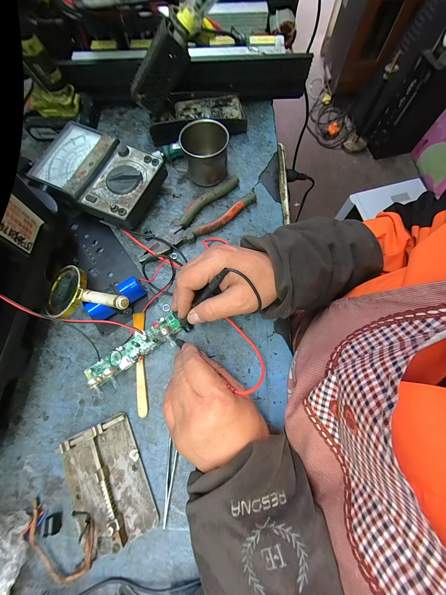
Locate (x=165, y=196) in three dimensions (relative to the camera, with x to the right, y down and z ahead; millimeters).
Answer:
(-91, -159, 373)

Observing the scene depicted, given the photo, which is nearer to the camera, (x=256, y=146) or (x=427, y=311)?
(x=427, y=311)

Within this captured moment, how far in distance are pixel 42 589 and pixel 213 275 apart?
35.8 cm

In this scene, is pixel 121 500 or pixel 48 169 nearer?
pixel 121 500

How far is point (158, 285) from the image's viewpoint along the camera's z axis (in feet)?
1.081

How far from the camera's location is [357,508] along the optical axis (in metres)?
0.166

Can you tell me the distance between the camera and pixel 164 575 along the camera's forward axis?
0.240 meters

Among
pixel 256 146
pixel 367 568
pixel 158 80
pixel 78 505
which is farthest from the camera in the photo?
pixel 256 146

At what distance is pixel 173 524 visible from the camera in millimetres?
251

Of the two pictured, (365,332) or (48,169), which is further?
(48,169)

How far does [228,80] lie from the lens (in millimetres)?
400

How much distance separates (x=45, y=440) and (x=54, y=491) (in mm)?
54

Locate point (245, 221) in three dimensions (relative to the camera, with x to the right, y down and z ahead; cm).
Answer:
(3.4, -11.6, 36.1)

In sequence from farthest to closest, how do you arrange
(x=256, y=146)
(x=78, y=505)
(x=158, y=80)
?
1. (x=256, y=146)
2. (x=158, y=80)
3. (x=78, y=505)

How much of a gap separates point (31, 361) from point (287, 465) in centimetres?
32.3

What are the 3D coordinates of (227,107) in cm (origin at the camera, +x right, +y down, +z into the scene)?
(0.9, -34.2, 42.4)

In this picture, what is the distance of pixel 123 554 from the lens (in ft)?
0.804

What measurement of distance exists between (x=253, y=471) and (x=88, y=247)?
1.127 ft

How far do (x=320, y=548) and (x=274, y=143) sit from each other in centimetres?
50.1

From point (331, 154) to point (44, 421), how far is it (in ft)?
5.874

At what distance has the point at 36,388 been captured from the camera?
0.958ft

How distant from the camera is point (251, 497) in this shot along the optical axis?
0.185 metres

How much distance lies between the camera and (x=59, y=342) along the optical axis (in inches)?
12.12
